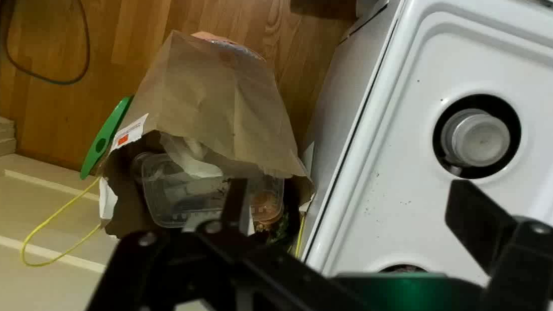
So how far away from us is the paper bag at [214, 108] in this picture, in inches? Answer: That's 21.4 inches.
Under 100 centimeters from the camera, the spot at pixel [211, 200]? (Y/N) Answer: Y
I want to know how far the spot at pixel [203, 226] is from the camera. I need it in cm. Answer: Estimated at 11.4 centimeters.
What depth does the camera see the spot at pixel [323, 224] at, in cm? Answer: Maybe 46.9 centimeters.
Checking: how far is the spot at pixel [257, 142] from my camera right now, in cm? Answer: Depth: 56.0 centimeters.
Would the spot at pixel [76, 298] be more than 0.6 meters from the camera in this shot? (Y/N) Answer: Y
